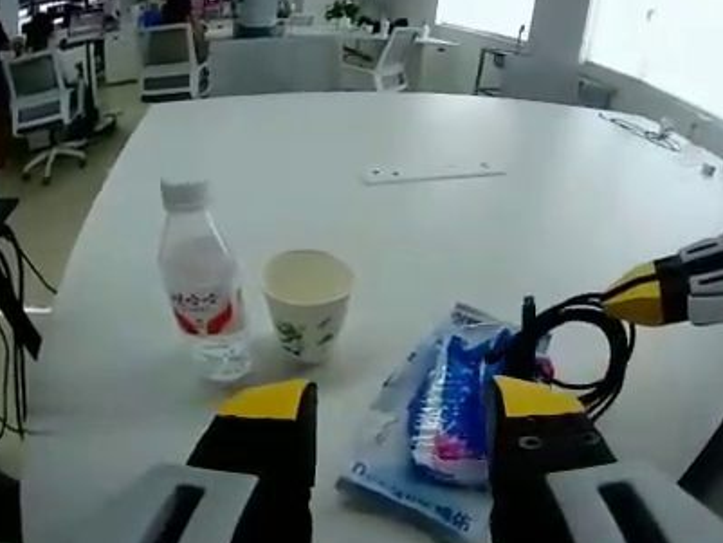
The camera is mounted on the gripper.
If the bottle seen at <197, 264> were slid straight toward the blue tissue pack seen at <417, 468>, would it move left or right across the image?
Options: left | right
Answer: right
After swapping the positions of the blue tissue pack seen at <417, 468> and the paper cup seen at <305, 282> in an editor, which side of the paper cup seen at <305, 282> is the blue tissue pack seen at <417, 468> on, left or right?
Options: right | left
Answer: left
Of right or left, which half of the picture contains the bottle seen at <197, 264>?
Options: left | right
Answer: left
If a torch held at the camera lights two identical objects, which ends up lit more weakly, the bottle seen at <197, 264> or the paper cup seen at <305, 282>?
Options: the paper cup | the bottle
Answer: the paper cup
